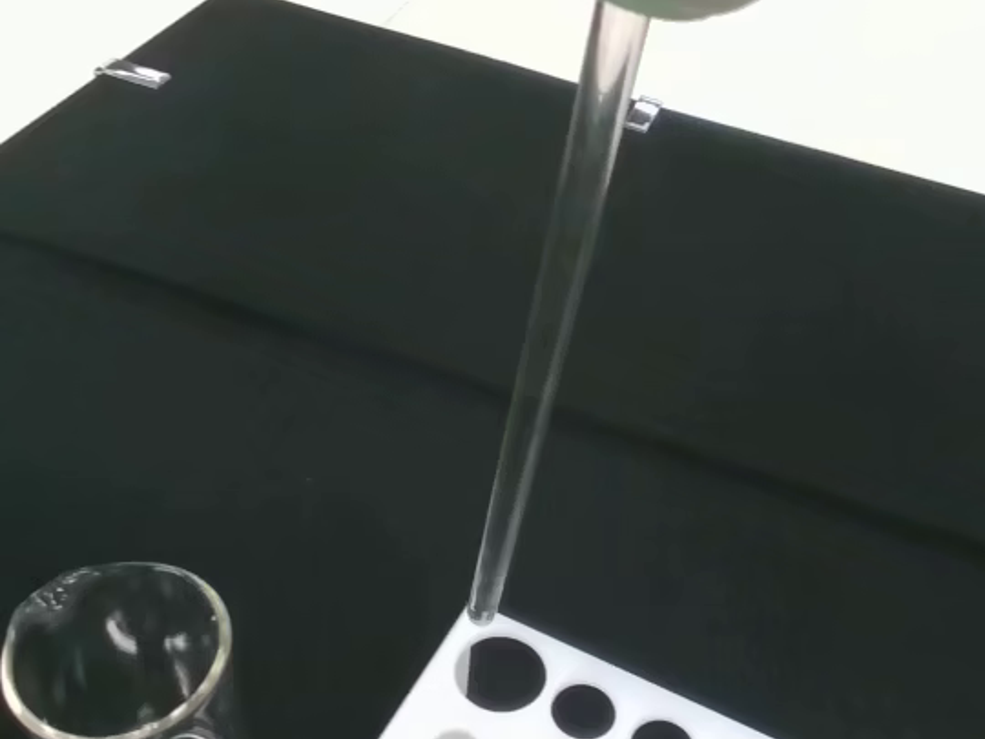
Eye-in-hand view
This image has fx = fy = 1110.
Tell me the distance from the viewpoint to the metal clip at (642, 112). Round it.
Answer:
82 centimetres.
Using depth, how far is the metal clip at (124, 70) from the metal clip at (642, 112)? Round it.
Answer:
36 centimetres.
